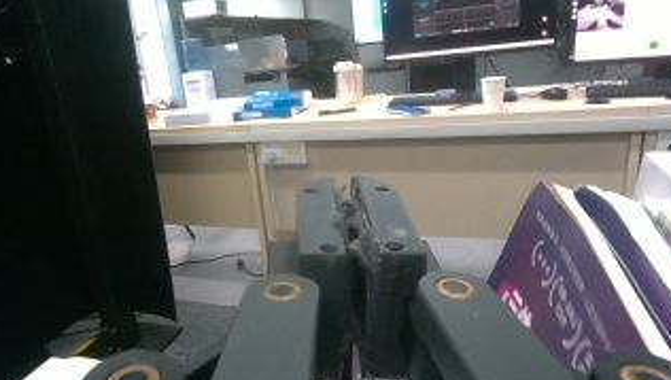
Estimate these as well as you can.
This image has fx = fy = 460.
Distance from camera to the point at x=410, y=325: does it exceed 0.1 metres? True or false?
false
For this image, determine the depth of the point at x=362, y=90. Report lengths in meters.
roughly 1.79 metres
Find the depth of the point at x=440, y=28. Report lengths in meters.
roughly 1.69 metres
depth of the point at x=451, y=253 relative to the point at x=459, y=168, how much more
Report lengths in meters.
roughly 0.71 metres
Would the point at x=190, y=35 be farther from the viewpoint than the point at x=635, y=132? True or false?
true
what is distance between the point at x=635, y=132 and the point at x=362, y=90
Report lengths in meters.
roughly 0.89 metres
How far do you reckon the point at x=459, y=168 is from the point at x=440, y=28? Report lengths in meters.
roughly 0.58 metres
